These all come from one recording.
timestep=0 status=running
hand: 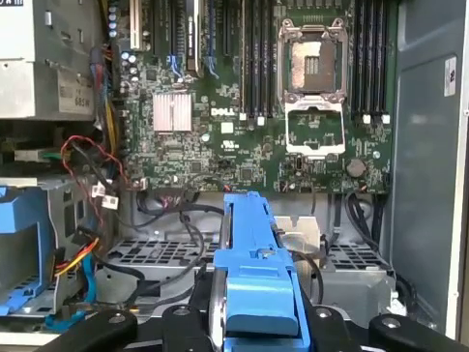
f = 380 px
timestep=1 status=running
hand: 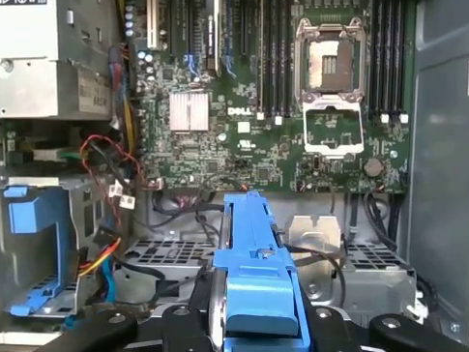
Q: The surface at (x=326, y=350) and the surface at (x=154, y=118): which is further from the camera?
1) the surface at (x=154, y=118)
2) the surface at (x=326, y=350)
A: 1
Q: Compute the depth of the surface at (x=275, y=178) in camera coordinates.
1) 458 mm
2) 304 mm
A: 1
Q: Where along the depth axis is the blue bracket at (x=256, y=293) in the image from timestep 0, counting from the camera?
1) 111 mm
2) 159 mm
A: 1
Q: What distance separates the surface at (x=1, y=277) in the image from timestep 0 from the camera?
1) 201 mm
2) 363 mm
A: 2
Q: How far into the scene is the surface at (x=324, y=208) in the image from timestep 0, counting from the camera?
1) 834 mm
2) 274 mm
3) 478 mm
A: 3
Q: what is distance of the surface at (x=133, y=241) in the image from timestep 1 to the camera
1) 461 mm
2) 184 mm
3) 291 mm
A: 1
